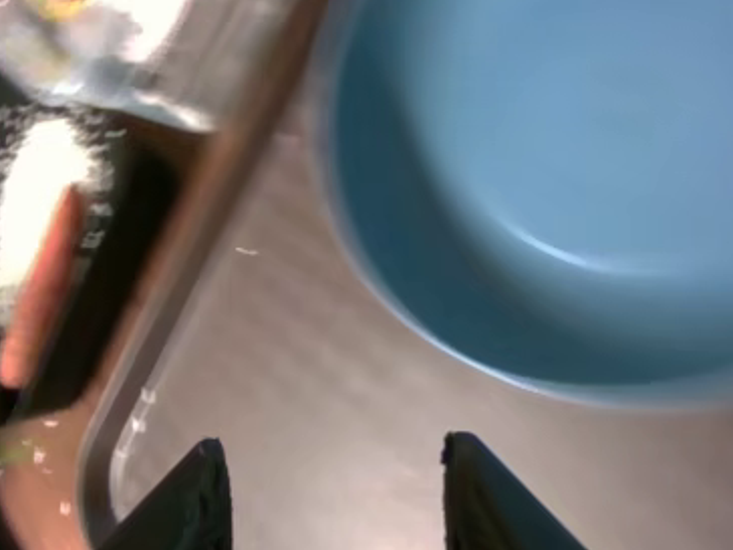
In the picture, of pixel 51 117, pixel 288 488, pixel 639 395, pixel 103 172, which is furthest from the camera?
pixel 51 117

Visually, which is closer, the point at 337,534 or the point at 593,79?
the point at 593,79

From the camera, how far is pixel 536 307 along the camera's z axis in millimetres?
244

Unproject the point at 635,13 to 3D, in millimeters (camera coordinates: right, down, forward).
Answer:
(97, -95, 239)

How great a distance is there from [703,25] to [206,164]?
9.24 inches

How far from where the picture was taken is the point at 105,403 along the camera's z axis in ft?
1.169

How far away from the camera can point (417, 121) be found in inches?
10.69

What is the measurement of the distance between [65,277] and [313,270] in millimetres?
172

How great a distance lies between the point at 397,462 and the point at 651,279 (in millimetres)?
121

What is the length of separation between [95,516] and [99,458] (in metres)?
0.031

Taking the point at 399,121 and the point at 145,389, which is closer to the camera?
the point at 399,121

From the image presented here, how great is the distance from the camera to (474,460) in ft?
0.277

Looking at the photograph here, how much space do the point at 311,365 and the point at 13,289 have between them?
0.245 m

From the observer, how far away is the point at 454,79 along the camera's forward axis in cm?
26.9

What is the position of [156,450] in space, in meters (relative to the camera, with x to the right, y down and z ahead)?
(-0.112, 0.093, 0.342)

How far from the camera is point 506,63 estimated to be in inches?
10.30

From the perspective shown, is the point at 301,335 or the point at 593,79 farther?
the point at 301,335

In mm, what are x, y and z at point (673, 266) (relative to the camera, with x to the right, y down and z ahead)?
(103, -3, 226)

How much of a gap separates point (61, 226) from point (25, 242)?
0.210 ft

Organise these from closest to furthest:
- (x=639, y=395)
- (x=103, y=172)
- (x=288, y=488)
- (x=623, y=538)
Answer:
(x=639, y=395) → (x=623, y=538) → (x=288, y=488) → (x=103, y=172)

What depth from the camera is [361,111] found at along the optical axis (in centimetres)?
25.9

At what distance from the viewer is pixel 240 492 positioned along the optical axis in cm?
31.1

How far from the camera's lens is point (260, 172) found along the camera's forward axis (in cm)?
32.4
